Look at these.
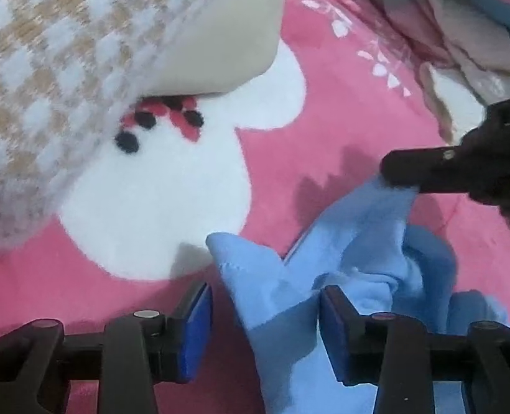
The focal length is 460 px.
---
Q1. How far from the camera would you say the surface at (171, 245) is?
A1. Roughly 17.4 centimeters.

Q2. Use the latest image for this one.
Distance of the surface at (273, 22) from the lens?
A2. Roughly 21.1 centimeters.

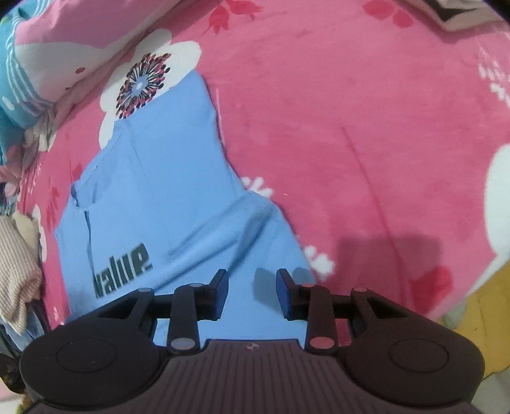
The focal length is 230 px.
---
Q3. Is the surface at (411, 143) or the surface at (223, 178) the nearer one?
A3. The surface at (411, 143).

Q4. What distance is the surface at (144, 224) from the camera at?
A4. Roughly 27.0 centimeters.

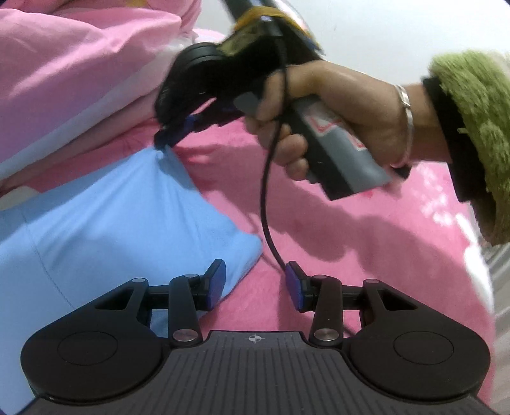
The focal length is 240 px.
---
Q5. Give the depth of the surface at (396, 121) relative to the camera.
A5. Roughly 11.9 centimeters.

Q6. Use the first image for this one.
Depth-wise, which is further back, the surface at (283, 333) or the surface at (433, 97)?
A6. The surface at (433, 97).

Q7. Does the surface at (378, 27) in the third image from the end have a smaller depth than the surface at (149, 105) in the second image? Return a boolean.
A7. False

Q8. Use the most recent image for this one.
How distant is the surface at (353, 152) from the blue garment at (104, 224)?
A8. Roughly 18.0 centimeters.

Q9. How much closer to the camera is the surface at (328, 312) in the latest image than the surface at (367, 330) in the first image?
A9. 2.7 centimeters.

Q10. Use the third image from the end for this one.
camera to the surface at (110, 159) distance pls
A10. Roughly 17.4 centimeters.

